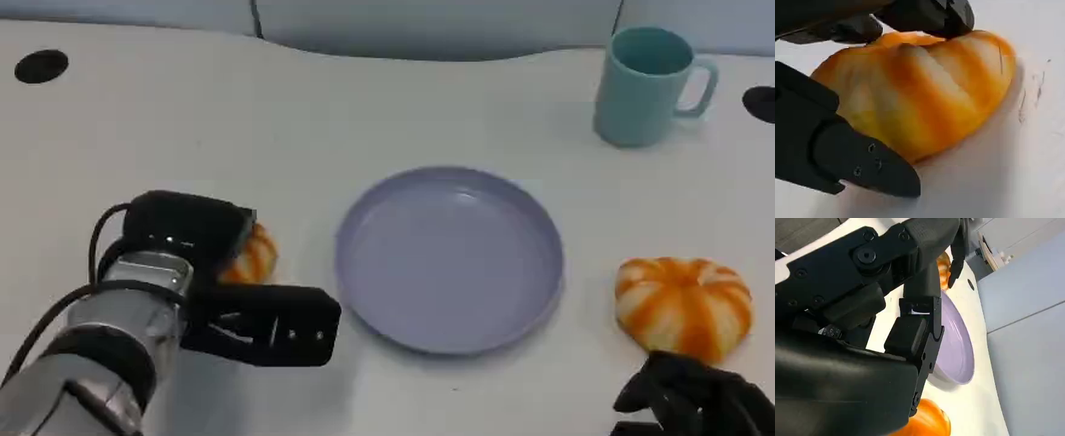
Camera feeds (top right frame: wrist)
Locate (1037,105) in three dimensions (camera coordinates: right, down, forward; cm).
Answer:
(4.5, -0.2, 13.1)

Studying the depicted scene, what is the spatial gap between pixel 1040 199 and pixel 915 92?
5.5cm

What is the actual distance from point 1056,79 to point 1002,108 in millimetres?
24

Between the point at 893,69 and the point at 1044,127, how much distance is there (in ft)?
0.194

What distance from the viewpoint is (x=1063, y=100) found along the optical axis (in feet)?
0.411

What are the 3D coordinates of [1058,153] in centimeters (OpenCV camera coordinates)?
(4.5, 1.4, 11.3)

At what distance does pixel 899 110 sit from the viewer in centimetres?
12.6

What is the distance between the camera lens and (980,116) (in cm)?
13.5

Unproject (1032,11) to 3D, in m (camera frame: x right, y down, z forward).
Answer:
(0.059, -0.051, 0.175)

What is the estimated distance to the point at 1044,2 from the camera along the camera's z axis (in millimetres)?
175

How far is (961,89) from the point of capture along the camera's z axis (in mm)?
132

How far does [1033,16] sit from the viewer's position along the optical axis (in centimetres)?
17.1

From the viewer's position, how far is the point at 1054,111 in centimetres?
12.4

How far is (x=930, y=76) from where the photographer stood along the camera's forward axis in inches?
5.03

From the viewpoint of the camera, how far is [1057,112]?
0.123 metres

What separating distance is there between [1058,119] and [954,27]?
0.179 feet
